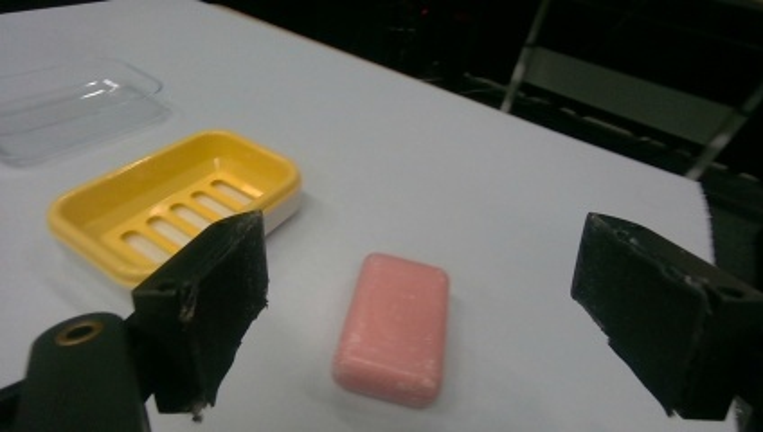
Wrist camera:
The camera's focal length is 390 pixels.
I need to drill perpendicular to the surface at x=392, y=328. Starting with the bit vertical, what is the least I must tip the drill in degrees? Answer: roughly 3°
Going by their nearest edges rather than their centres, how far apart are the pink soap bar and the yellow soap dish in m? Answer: roughly 0.068 metres
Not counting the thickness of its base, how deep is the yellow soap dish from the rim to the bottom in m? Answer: roughly 0.026 metres
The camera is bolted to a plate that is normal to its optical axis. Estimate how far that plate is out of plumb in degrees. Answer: roughly 41°
